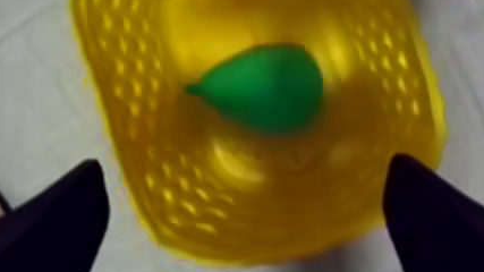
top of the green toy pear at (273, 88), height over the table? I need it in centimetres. Its top is 5.5 cm up.
